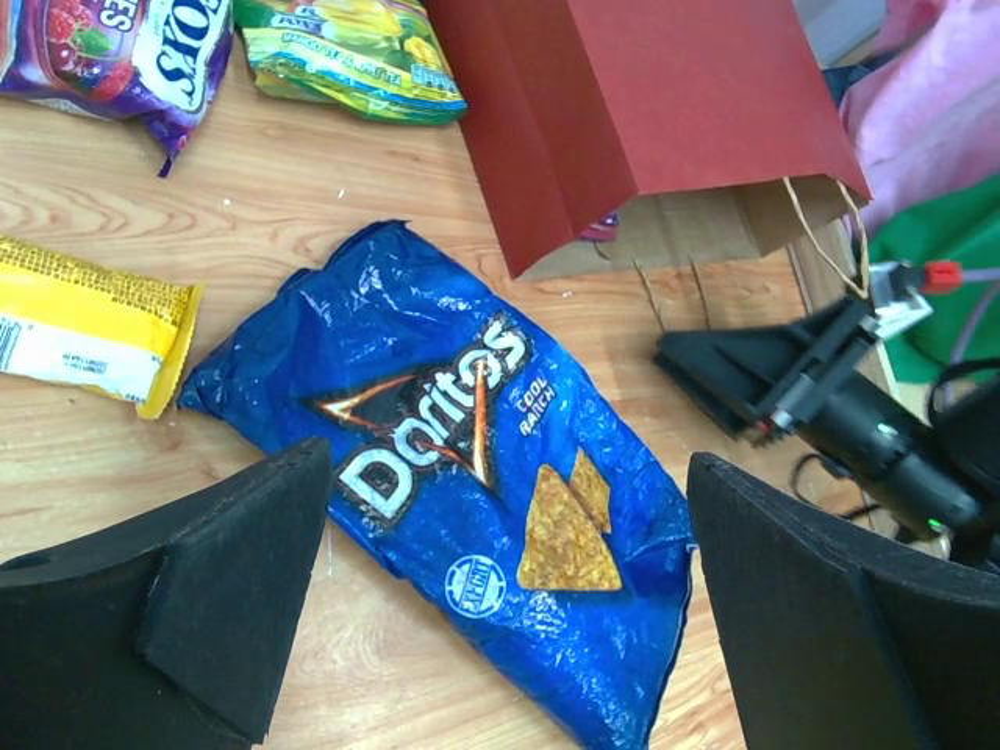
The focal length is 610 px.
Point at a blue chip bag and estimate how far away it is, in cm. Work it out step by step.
Pixel: (494, 483)
Opposite edges: (277, 296), (680, 637)
Size in the image = sqrt((680 - 277)**2 + (637 - 296)**2) = 528 px
True size ~ 29.3 cm
Distance from the camera = focal length * true size / size in the image = 610 * 29.3 / 528 = 33.9 cm
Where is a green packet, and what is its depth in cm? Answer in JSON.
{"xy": [369, 55], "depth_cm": 34.6}
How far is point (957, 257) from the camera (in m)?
0.546
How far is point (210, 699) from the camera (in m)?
0.091
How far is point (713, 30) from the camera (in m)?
0.397
